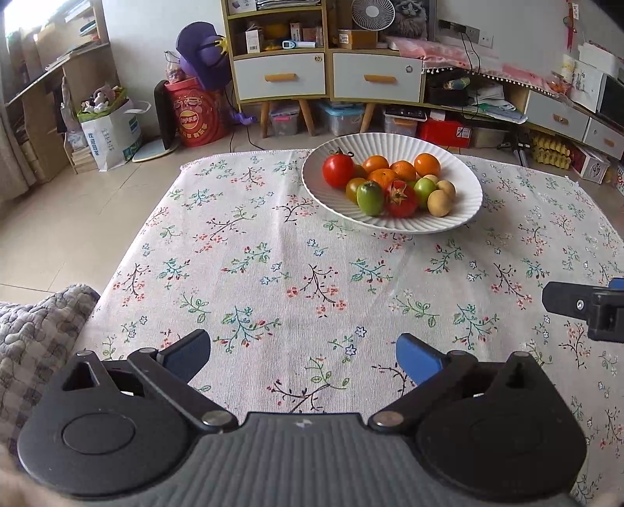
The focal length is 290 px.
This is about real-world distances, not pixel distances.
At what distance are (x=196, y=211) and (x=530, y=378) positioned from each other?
369mm

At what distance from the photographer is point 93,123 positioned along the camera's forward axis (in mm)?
1019

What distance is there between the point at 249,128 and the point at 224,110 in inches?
6.05

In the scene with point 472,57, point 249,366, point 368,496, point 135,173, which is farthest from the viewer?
point 135,173

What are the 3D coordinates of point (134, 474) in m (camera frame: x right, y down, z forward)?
(-0.032, 0.039, 0.037)

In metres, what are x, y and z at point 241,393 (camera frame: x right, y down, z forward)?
(-0.047, 0.095, 0.201)

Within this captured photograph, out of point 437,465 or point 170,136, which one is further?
point 170,136

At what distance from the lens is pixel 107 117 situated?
1027 mm

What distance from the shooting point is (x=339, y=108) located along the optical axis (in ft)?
3.686

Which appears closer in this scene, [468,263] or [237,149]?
[468,263]

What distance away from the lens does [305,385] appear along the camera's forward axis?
203mm

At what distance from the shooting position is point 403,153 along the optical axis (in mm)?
361

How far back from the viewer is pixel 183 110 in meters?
1.115

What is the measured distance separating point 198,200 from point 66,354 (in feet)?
0.844

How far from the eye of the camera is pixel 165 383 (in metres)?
0.072

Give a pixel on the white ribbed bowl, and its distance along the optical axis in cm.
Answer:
(460,218), 25.3 cm

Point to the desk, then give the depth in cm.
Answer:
(272, 273), 27.6 cm

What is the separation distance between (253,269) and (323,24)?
3.429 feet

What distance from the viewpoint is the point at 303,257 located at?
28.7cm
